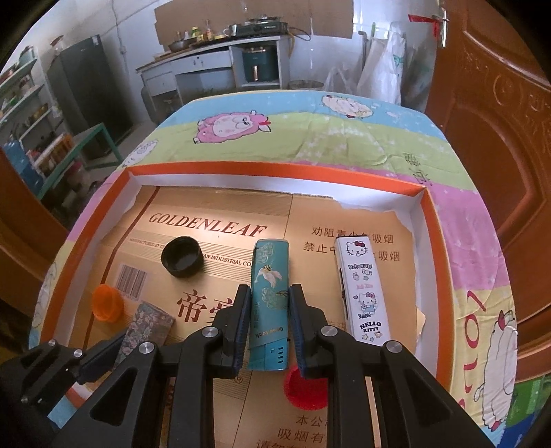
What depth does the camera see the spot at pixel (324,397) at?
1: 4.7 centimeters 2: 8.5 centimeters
2
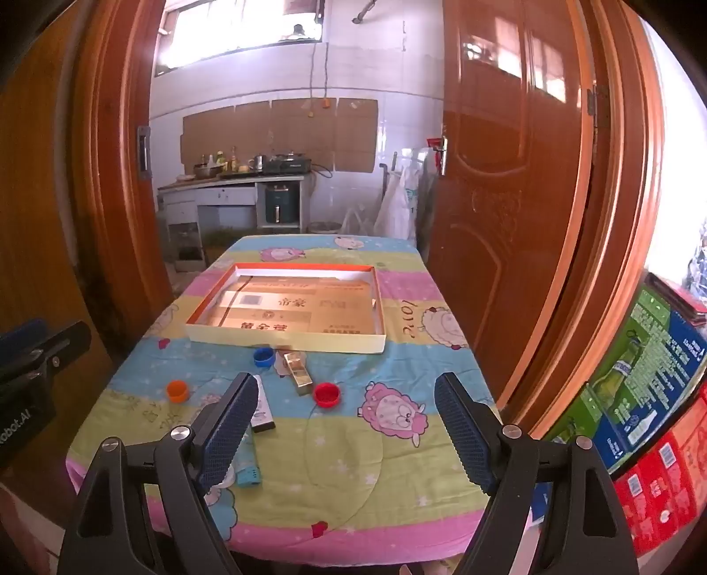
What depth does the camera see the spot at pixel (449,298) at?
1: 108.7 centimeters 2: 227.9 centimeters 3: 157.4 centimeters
1
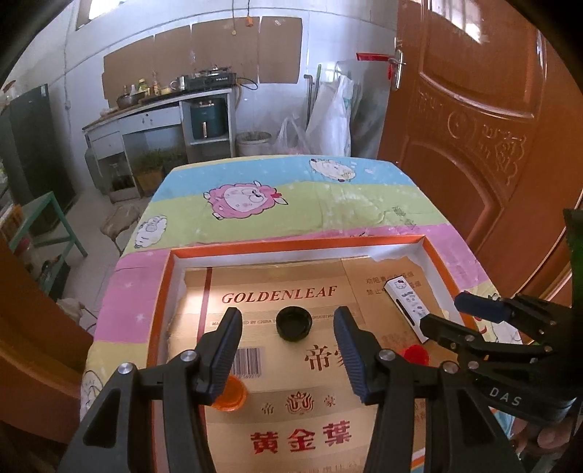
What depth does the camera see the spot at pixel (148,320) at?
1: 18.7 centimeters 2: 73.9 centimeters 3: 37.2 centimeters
1
